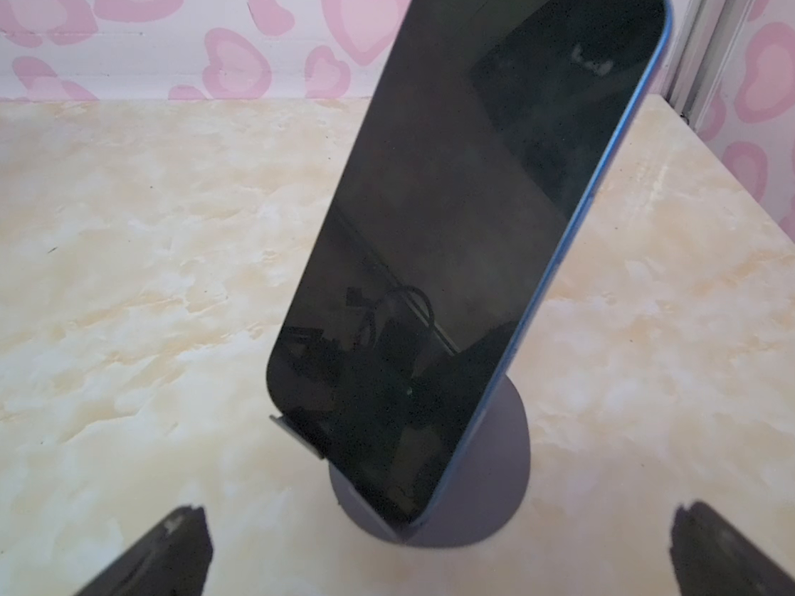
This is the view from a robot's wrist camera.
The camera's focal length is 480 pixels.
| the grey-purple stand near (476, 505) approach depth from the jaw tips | 6.1 centimetres |
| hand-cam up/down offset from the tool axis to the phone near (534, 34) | up 8.1 centimetres |
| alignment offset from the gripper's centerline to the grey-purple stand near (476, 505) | right 1.7 centimetres, down 7.2 centimetres |
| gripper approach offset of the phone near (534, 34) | 7.0 centimetres |
